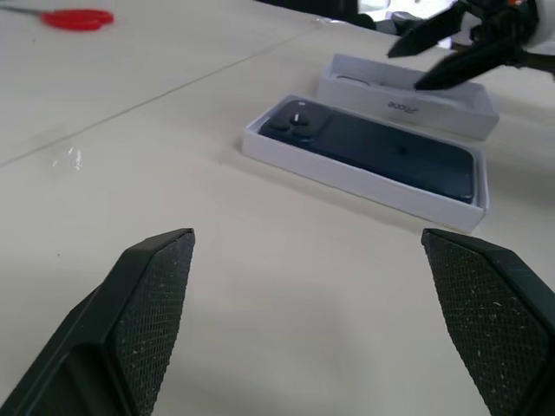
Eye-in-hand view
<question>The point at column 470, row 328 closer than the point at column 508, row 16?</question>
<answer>Yes.</answer>
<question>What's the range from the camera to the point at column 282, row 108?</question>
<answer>296mm.</answer>
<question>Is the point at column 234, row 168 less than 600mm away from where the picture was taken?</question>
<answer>Yes.</answer>
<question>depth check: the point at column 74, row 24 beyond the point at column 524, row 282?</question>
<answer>Yes.</answer>
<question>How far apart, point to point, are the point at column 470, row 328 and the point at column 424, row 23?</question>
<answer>357mm.</answer>
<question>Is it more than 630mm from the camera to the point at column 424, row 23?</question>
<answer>No.</answer>
